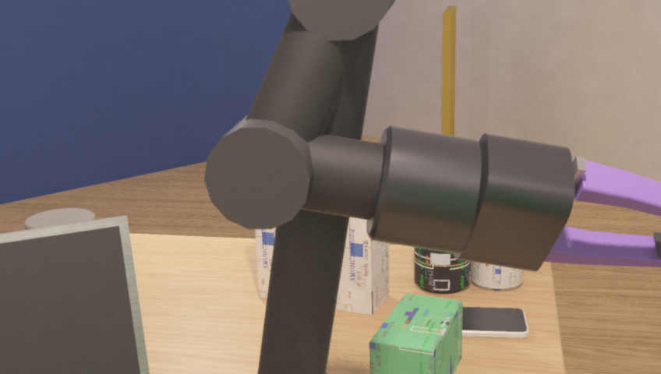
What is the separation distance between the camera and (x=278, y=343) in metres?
0.585

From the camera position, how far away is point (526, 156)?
1.671 feet

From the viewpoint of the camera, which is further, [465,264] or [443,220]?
[465,264]

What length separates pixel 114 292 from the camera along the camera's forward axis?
0.818 meters

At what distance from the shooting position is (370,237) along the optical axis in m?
0.528

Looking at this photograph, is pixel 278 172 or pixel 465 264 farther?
pixel 465 264

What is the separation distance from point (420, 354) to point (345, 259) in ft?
0.816

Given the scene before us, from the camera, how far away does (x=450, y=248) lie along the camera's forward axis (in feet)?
1.714

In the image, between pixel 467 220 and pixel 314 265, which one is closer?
pixel 467 220

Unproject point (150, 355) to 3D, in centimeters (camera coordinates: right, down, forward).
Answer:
(-20.5, 19.3, 95.1)

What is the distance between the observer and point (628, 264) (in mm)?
558

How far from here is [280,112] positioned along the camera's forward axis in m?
0.508

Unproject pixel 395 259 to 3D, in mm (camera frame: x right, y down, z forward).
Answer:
(95, 106, 1219)

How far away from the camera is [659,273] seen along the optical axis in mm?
2738

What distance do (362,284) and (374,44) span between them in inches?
21.13

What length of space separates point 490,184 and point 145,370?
0.471 meters

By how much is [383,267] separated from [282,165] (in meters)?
0.585
